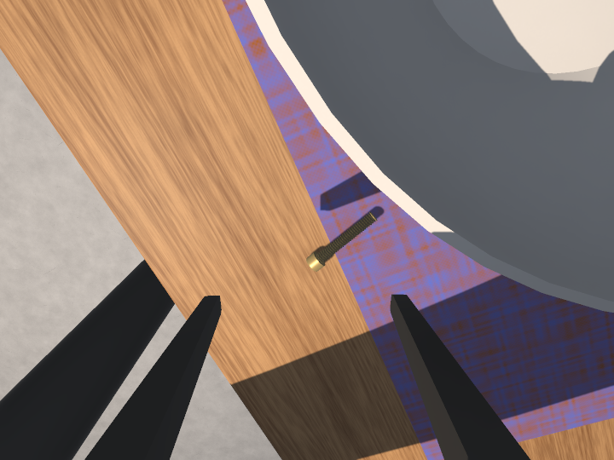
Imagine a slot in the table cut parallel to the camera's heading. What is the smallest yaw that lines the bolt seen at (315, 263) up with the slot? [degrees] 45
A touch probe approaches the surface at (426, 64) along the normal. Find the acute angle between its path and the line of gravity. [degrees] 44
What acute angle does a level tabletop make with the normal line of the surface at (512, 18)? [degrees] 90
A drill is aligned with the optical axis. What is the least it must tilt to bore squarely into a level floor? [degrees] 22
